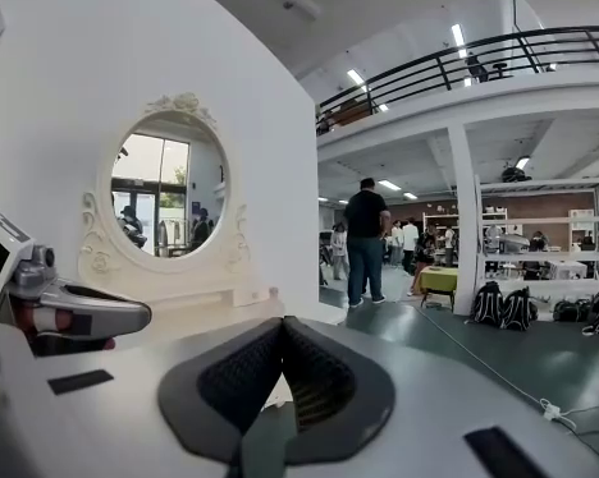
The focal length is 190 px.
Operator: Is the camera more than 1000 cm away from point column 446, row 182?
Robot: No.
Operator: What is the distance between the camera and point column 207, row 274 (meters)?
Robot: Looks like 0.723 m.
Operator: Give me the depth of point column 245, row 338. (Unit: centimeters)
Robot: Roughly 8.5 cm from the viewpoint.
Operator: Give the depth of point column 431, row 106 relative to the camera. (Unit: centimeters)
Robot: I'd estimate 192.5 cm.
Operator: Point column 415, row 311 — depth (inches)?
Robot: Approximately 94.4 in.
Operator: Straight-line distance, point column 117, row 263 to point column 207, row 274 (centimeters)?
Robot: The distance is about 33.6 cm.
